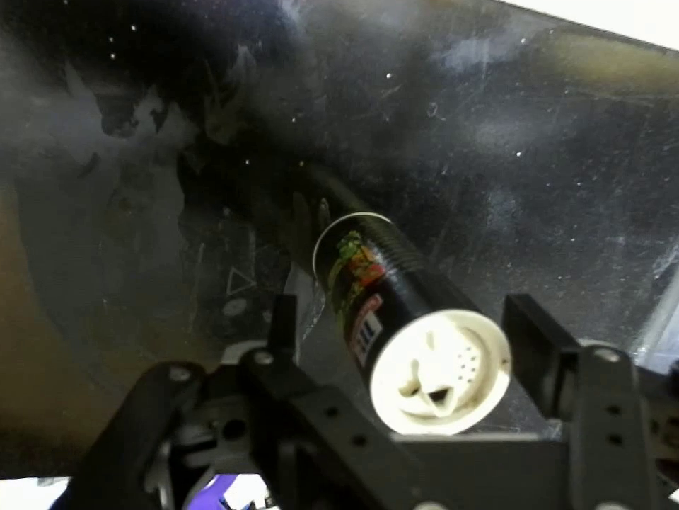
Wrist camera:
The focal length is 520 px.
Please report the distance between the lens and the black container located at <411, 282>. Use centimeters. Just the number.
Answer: 15.5
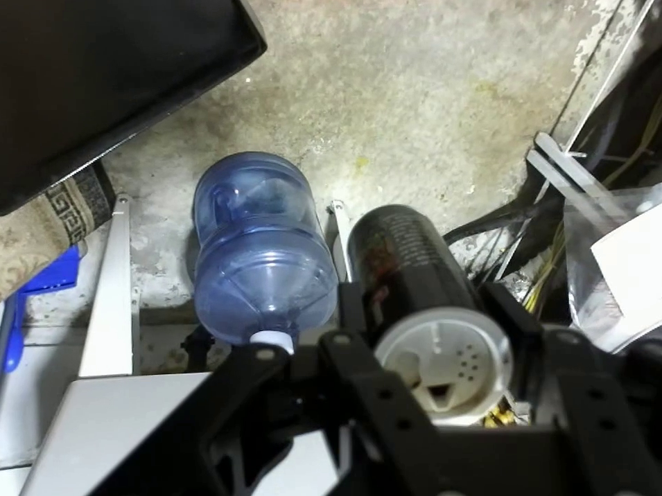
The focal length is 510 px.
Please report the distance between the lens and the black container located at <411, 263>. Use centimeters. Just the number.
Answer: 15.9
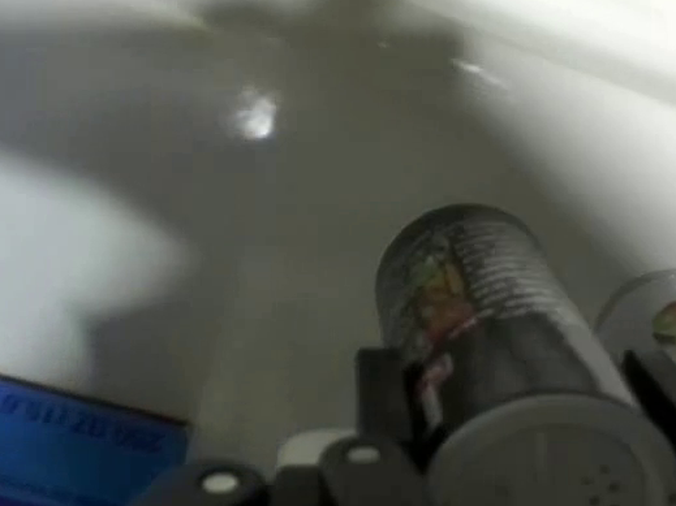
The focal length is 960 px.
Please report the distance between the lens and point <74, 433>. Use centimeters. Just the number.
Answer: 27.8
